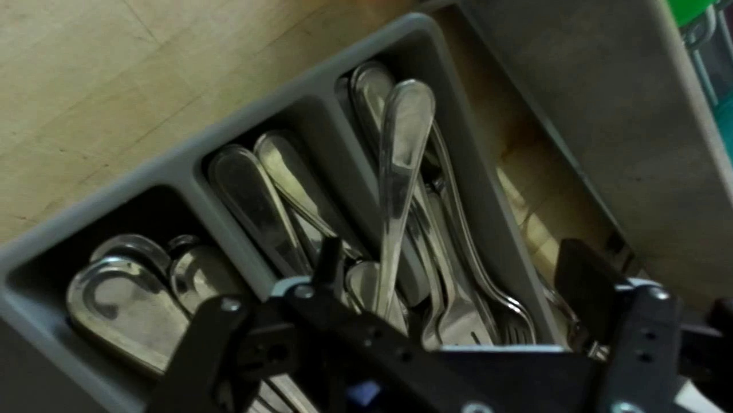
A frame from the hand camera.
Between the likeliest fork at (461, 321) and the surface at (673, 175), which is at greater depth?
The likeliest fork at (461, 321).

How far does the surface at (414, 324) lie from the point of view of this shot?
Approx. 23.3 cm.

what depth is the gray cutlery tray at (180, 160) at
Approx. 14.7 cm.

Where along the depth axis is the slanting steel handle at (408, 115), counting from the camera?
Approx. 17.2 cm.

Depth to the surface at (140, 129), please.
Approx. 17.8 cm.

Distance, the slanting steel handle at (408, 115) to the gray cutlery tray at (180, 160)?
Approx. 8.8 cm.

